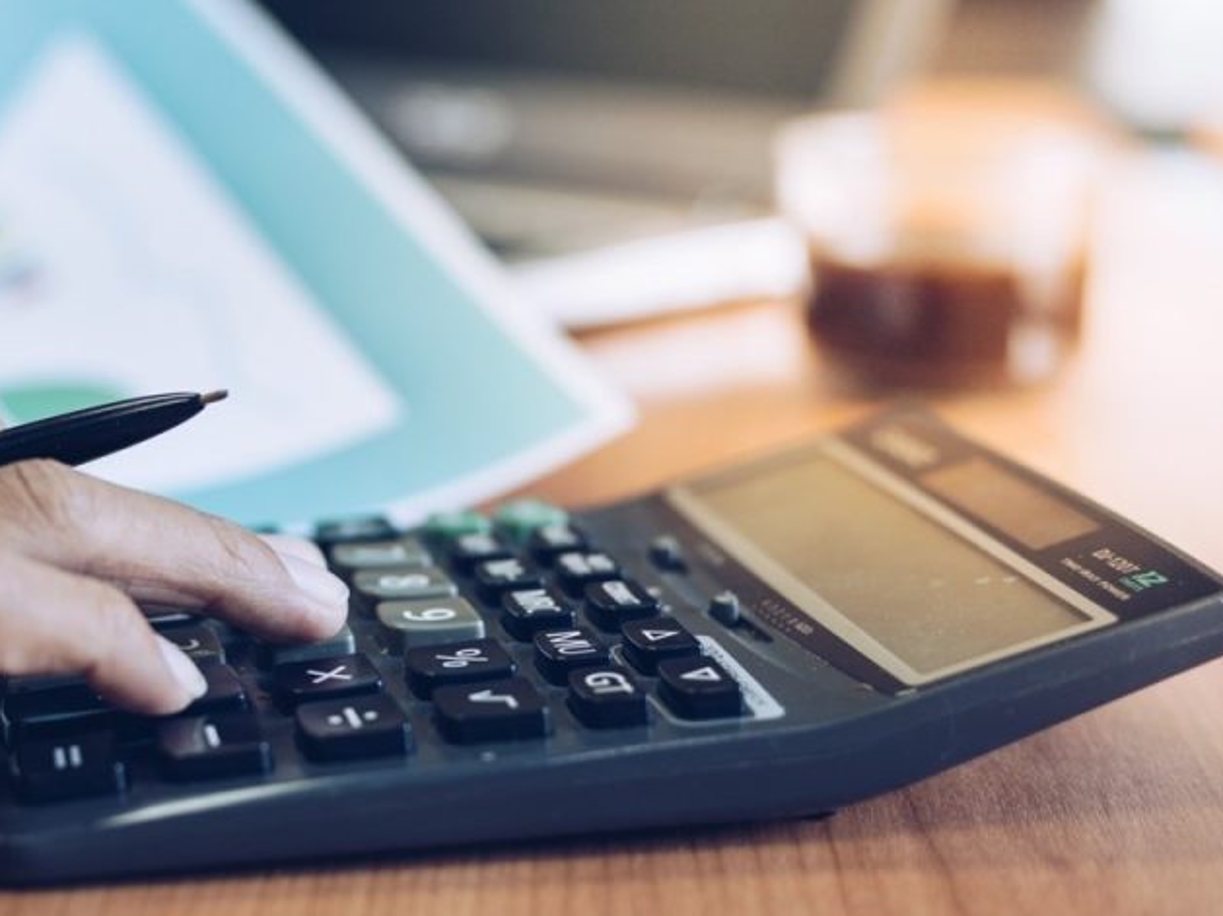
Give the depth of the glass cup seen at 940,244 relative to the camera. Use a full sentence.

The estimated depth of the glass cup seen at 940,244 from the camera is 59.1 cm.

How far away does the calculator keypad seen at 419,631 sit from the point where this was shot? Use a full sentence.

The calculator keypad seen at 419,631 is at a depth of 39.9 cm.

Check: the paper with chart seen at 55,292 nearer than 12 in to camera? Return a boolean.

False

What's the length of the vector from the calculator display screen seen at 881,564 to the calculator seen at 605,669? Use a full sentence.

Going straight from the calculator display screen seen at 881,564 to the calculator seen at 605,669 covers 5.9 cm.

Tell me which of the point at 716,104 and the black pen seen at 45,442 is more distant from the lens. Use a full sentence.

Of the two, the point at 716,104 and the black pen seen at 45,442, the farther is the point at 716,104.

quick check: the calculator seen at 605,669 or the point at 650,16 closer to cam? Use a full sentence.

When the calculator seen at 605,669 and the point at 650,16 are compared by distance to the camera, the closer is the calculator seen at 605,669.

